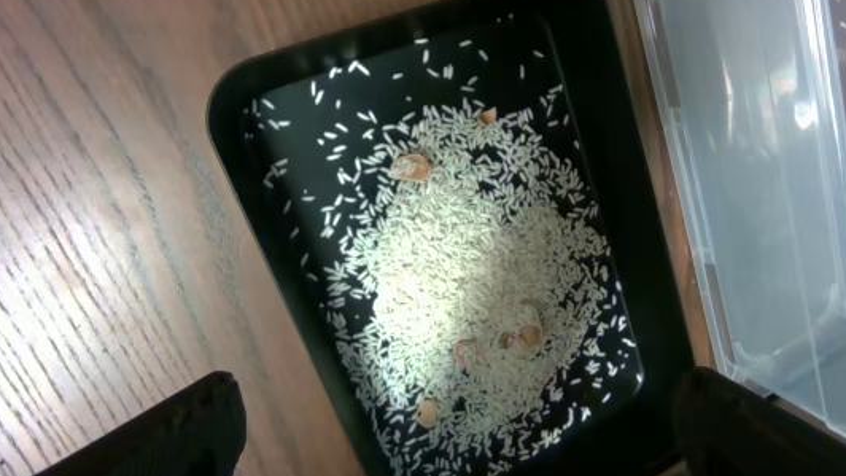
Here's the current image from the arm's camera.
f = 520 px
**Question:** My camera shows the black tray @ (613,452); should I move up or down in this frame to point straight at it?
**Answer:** down

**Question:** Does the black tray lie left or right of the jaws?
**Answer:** right

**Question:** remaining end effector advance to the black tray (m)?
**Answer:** about 0.154 meters

